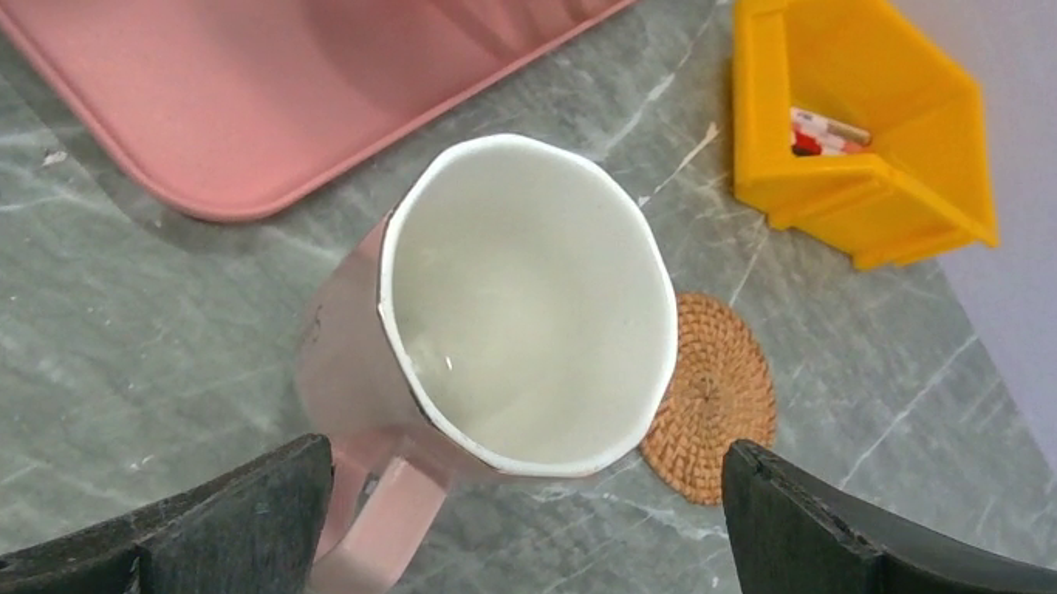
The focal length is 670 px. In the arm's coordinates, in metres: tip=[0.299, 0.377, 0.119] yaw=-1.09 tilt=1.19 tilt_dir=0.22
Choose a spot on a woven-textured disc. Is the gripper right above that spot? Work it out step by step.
Woven-textured disc: pixel (720, 402)
Spot straight below the gripper: (371, 484)
Offset right in the image ≈ 0.180 m
Offset up in the image ≈ 0.048 m
Image right, in the arm's axes = (cos(yaw), sin(yaw)) = (cos(-1.09), sin(-1.09)) = (0.462, -0.887)
Image up, in the arm's axes = (-sin(yaw), cos(yaw)) = (0.887, 0.462)
Move = offset right · image right + offset up · image up = 0.180 · (0.462, -0.887) + 0.048 · (0.887, 0.462) = (0.126, -0.137) m
Goal = tip + move = (0.299, 0.377) + (0.126, -0.137) = (0.425, 0.240) m
Distance to move = √(0.126² + (-0.137)²) = 0.186 m
Lined up (within 0.02 m)? 0.186 ≥ 0.02, so no
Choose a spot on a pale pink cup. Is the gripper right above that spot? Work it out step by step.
Pale pink cup: pixel (488, 351)
Spot straight below the gripper: (371, 484)
Offset right in the image ≈ 0.028 m
Offset up in the image ≈ 0.044 m
Image right, in the arm's axes = (cos(yaw), sin(yaw)) = (cos(-1.09), sin(-1.09)) = (0.462, -0.887)
Image up, in the arm's axes = (-sin(yaw), cos(yaw)) = (0.887, 0.462)
Move = offset right · image right + offset up · image up = 0.028 · (0.462, -0.887) + 0.044 · (0.887, 0.462) = (0.052, -0.005) m
Goal = tip + move = (0.299, 0.377) + (0.052, -0.005) = (0.351, 0.372) m
Distance to move = √(0.052² + (-0.005)²) = 0.052 m
Lined up (within 0.02 m)? 0.052 ≥ 0.02, so no
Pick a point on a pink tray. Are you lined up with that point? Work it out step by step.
Pink tray: pixel (237, 96)
Spot straight below the gripper: (371, 484)
Offset right in the image ≈ -0.059 m
Offset up in the image ≈ 0.131 m
Image right, in the arm's axes = (cos(yaw), sin(yaw)) = (cos(-1.09), sin(-1.09)) = (0.462, -0.887)
Image up, in the arm's axes = (-sin(yaw), cos(yaw)) = (0.887, 0.462)
Move = offset right · image right + offset up · image up = -0.059 · (0.462, -0.887) + 0.131 · (0.887, 0.462) = (0.089, 0.113) m
Goal = tip + move = (0.299, 0.377) + (0.089, 0.113) = (0.388, 0.490) m
Distance to move = √(0.089² + 0.113²) = 0.144 m
Lined up (within 0.02 m)? 0.144 ≥ 0.02, so no
